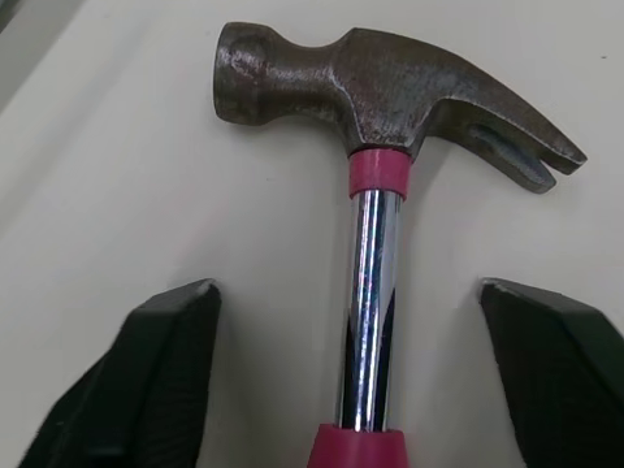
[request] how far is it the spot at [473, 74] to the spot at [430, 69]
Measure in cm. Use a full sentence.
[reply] The spot at [430, 69] lies at a distance from the spot at [473, 74] of about 0.8 centimetres.
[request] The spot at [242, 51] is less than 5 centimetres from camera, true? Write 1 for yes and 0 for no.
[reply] 0
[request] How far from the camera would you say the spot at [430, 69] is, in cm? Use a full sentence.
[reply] The range from the camera to the spot at [430, 69] is 9.8 centimetres.
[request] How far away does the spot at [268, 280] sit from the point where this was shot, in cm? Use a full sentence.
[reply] The spot at [268, 280] is at a depth of 10.2 centimetres.
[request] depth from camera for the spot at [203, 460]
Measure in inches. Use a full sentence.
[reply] The estimated depth of the spot at [203, 460] from the camera is 3.6 inches.
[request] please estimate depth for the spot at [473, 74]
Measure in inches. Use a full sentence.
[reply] The spot at [473, 74] is at a depth of 3.9 inches.
